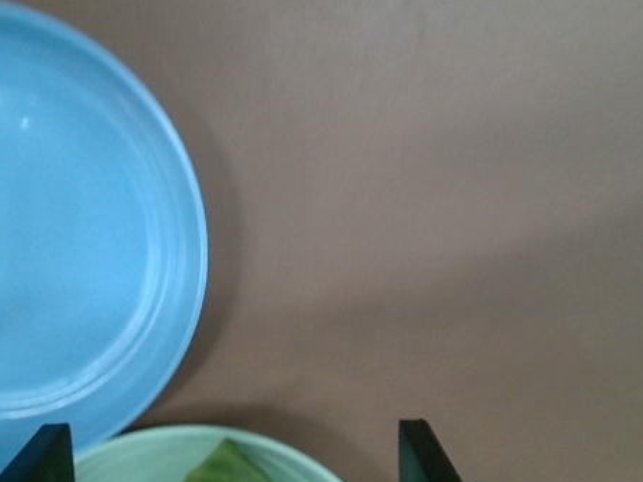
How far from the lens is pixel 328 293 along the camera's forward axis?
25.8cm

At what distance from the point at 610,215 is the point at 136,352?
22.7cm

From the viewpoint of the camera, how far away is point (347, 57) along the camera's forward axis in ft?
0.801

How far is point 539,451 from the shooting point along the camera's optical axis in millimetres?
283

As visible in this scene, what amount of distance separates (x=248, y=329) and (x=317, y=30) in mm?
138

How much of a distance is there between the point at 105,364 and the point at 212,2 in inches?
6.51

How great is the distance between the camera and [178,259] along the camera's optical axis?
0.760ft

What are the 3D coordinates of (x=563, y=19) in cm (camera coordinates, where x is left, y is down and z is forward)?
(-10.8, -10.0, 25.5)

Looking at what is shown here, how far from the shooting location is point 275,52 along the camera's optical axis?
0.786ft

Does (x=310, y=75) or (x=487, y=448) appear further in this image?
(x=487, y=448)

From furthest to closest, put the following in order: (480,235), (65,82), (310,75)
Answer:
(480,235)
(310,75)
(65,82)

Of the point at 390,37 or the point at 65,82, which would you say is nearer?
the point at 65,82

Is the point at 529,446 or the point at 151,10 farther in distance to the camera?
the point at 529,446

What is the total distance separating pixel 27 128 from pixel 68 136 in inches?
0.69

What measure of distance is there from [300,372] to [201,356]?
0.153ft

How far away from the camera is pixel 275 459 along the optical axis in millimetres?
250

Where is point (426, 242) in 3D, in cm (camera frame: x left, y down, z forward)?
(-4.8, 0.0, 26.1)

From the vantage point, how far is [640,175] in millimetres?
270

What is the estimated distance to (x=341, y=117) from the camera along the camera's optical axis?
9.74 inches

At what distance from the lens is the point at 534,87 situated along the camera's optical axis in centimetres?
25.8

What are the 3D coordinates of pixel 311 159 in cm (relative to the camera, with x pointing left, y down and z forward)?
(0.5, -3.7, 24.8)

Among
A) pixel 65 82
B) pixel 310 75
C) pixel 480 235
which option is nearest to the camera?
pixel 65 82

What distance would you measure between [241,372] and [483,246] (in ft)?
0.417
